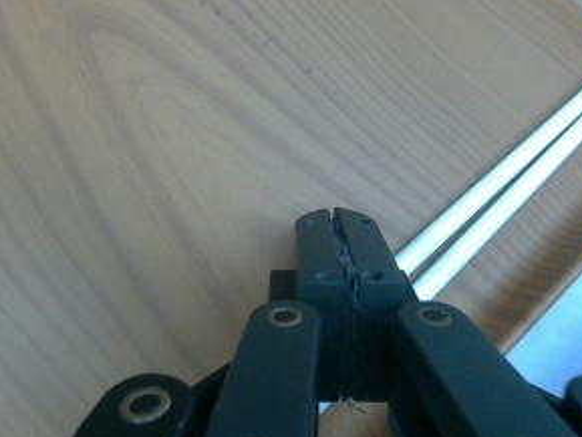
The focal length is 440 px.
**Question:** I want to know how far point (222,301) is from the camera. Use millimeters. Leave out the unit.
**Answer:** 113

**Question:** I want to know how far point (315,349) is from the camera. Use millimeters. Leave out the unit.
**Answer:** 63

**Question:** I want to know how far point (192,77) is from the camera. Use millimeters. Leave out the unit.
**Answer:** 121

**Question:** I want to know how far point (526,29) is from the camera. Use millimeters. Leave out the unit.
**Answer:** 126

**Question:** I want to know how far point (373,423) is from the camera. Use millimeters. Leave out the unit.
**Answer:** 108

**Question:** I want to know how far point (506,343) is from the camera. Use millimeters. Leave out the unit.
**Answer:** 106

